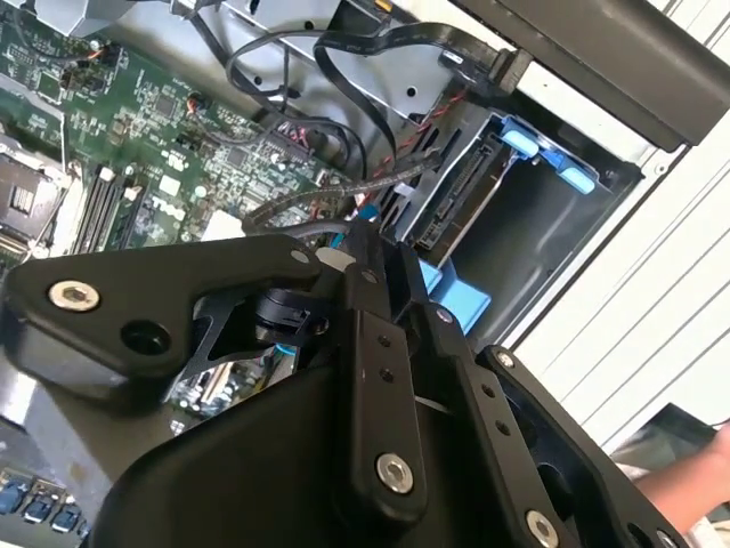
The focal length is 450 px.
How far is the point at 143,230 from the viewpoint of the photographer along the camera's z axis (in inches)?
14.10

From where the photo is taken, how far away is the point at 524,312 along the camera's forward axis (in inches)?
8.79

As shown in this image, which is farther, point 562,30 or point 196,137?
point 196,137

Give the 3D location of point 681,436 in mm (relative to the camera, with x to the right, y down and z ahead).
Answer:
(481, 249, 676)

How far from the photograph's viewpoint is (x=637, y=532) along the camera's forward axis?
0.263ft

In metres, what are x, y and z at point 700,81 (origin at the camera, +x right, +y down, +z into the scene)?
(0.130, -0.073, 0.172)

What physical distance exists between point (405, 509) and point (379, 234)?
10.2 cm

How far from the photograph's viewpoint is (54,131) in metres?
0.327

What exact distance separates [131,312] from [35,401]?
0.057 feet

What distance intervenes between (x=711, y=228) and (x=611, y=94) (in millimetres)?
274

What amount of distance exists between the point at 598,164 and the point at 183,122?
0.890 ft

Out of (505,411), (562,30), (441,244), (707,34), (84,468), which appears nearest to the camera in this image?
(84,468)

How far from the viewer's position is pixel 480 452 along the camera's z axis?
7.9 cm

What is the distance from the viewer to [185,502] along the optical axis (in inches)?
2.19

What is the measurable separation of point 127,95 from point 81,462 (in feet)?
1.060

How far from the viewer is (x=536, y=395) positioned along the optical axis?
108 millimetres

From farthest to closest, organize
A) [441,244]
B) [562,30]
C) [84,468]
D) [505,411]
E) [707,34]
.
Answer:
[707,34], [441,244], [562,30], [505,411], [84,468]

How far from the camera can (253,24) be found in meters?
0.229

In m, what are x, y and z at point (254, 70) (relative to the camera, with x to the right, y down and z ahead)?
(-0.077, -0.143, 0.318)

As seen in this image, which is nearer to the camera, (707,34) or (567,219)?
(567,219)

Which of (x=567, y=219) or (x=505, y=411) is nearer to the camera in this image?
(x=505, y=411)

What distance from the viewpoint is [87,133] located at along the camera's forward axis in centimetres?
32.7

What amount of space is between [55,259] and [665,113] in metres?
0.206
